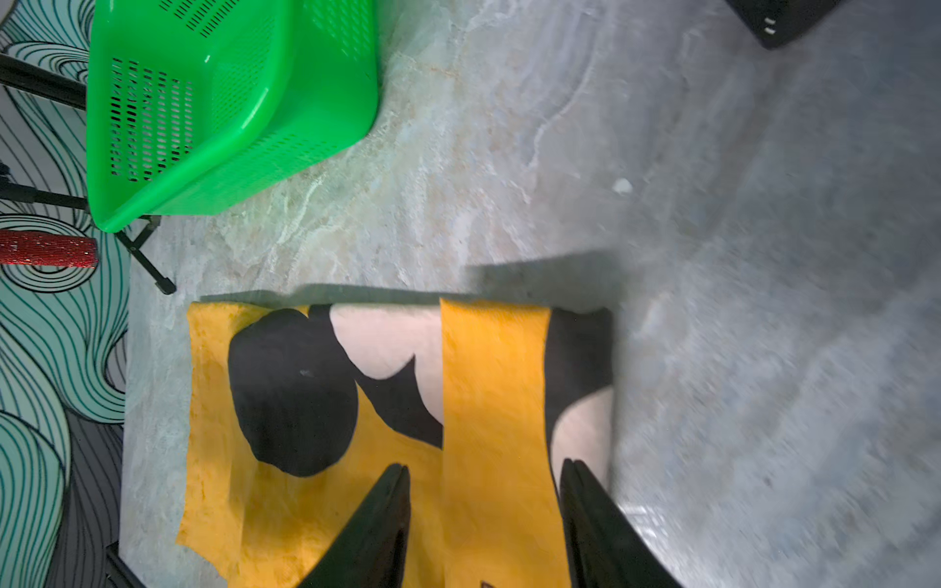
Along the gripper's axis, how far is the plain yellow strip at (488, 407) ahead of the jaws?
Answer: approximately 2.7 in
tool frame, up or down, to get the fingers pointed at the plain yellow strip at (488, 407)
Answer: down
